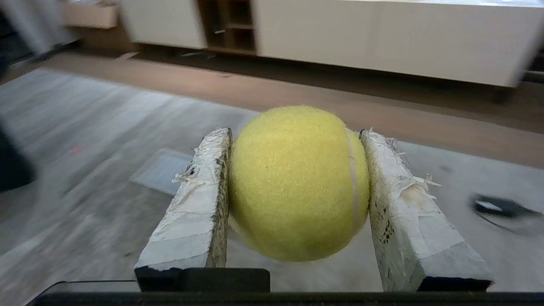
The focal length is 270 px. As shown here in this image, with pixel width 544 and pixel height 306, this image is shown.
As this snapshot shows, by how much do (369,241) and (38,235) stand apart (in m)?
1.066

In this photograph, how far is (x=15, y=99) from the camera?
1596mm

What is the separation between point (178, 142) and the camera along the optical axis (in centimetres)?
119.6

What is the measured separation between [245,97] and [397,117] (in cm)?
74.2

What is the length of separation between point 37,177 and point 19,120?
0.575m

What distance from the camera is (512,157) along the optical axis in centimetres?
101.1

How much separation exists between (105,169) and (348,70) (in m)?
1.324

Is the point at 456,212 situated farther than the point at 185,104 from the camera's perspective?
No

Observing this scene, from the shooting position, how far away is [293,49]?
1.420 metres

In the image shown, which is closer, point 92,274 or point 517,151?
point 92,274

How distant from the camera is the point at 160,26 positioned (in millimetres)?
1686

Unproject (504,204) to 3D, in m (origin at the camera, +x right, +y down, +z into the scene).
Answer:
(0.710, 0.147, 0.831)

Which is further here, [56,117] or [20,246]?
[56,117]

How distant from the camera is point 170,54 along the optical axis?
6.192ft

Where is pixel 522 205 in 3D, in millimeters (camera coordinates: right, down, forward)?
(792, 155, 858)

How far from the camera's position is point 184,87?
1566mm

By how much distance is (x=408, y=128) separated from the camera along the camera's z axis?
116.4 cm
